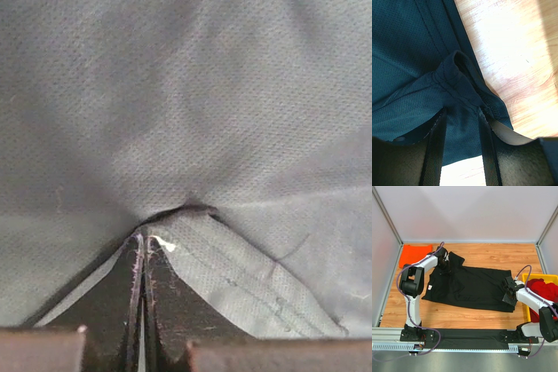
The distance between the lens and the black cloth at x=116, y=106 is 12 centimetres.
